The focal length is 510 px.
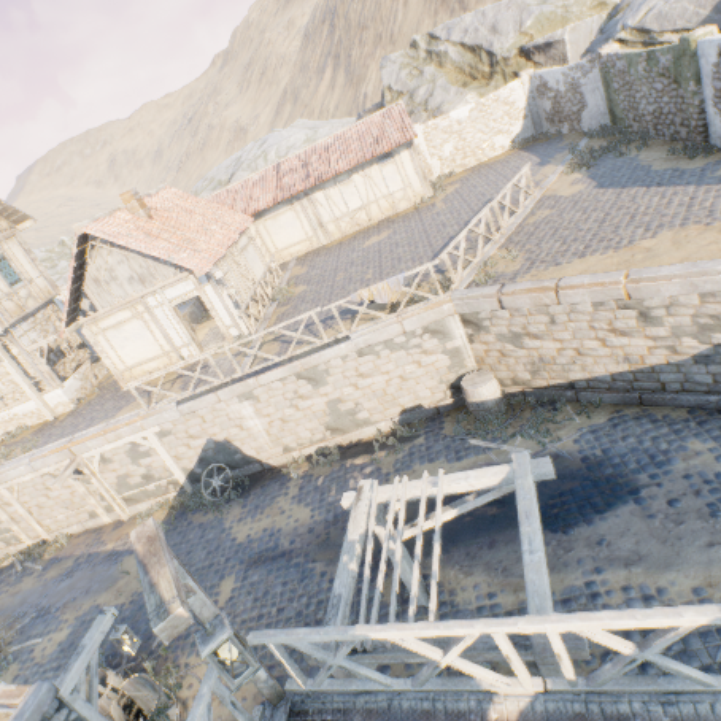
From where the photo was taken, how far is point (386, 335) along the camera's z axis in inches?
566

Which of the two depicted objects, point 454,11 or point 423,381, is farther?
point 454,11

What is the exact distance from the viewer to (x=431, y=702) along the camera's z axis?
558 centimetres

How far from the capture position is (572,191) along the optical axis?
17.3m

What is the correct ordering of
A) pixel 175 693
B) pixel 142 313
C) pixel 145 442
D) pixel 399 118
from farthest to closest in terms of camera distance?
pixel 399 118 → pixel 142 313 → pixel 145 442 → pixel 175 693

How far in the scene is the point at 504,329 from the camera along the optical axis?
13588 mm

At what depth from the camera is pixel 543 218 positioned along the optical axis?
16.3 meters

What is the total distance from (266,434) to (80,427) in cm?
725

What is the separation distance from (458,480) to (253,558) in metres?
7.43

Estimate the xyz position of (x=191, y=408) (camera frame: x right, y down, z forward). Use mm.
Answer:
(-5327, 1484, 15713)

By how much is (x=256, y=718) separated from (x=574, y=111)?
84.3 ft

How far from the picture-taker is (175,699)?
10.6 m

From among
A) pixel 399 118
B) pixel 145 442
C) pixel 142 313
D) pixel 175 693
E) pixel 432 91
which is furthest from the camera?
pixel 432 91

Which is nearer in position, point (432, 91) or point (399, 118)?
point (399, 118)

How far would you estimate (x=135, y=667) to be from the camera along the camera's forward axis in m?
12.1

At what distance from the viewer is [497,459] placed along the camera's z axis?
1303 cm

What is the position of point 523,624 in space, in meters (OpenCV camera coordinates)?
(1.44, 2.35, 4.74)

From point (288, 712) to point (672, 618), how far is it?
437cm

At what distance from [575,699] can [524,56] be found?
2919cm

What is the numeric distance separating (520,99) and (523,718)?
2717 centimetres

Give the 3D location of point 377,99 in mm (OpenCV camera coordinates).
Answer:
(1699, -28346, 53949)

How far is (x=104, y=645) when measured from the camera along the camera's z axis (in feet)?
43.0

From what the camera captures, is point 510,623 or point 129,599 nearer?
point 510,623
